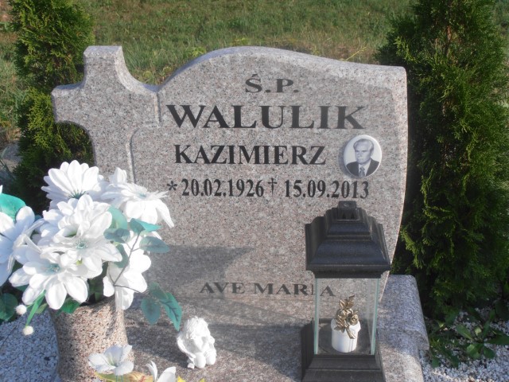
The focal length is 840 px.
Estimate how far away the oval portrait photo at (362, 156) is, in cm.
178.0
